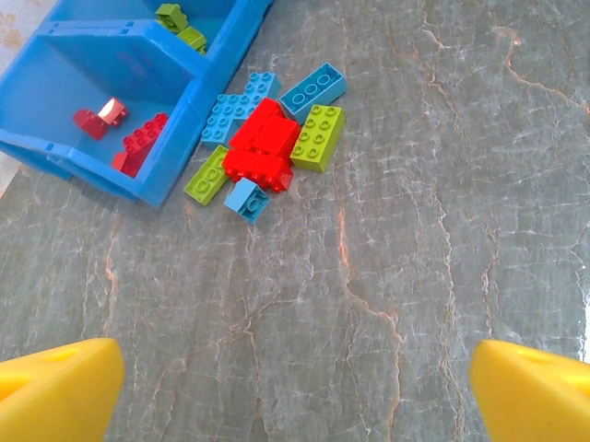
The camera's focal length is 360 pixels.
- fingertip aim correction toward the yellow-green brick located at (324, 123): 2.8cm right / 0.5cm up.
- hand lateral shift for the light blue brick located at (324, 87): 2.9cm right.
- tool tip to the light blue brick located at (324, 87) along axis: 32.2cm.
- jaw tips to the yellow-green brick located at (324, 123) forward along the approach axis: 28.8cm.
